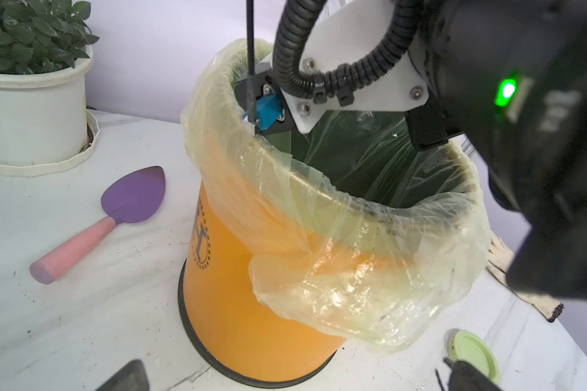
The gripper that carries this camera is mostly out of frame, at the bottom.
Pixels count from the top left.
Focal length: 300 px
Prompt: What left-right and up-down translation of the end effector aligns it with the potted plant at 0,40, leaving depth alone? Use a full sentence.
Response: The sideways and vertical offset from the gripper's axis to the potted plant at 0,40 is 30.3 centimetres left and 9.3 centimetres up.

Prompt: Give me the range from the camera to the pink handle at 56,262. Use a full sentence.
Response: The camera depth at the pink handle at 56,262 is 31.1 centimetres.

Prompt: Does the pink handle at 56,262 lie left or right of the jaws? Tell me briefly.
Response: The pink handle at 56,262 lies to the gripper's left.

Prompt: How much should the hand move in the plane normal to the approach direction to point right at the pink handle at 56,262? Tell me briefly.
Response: Go 25.6 centimetres left and 10.0 centimetres down.

